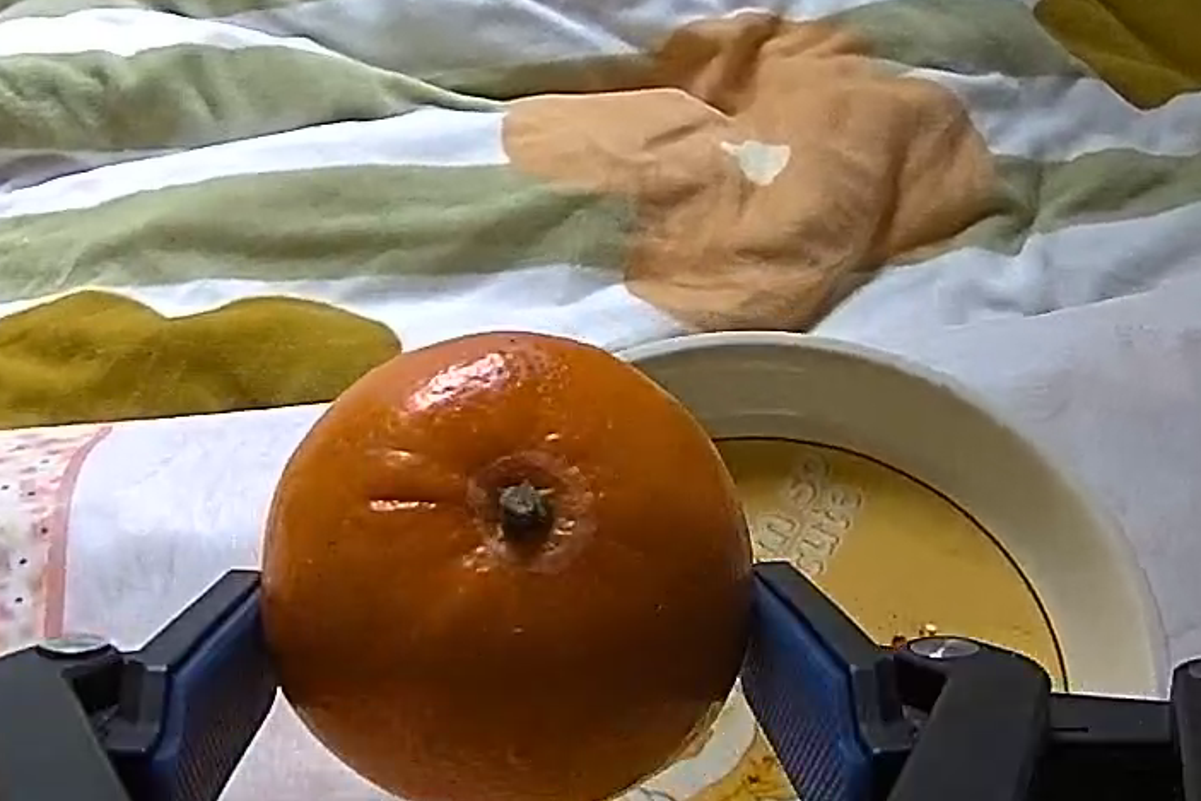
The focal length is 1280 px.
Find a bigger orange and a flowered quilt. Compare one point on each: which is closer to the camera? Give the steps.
Bigger orange: at (508, 542), depth ≈ 12.3 cm
Flowered quilt: at (204, 72), depth ≈ 77.0 cm
Depths: 12.3 < 77.0
Closer to the camera: bigger orange
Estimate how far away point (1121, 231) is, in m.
0.666
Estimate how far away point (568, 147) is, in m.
0.708
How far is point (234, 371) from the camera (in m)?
0.627
